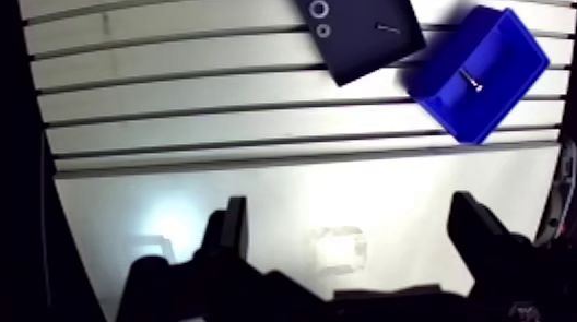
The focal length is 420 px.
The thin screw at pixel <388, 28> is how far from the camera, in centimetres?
49.3 centimetres

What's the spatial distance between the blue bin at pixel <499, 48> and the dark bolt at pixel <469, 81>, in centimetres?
7.0 centimetres

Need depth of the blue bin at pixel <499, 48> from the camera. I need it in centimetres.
52.2 centimetres

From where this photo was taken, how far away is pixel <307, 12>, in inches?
18.9 inches

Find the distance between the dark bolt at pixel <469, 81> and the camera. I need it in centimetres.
53.1 centimetres

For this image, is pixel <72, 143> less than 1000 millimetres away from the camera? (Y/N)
Y

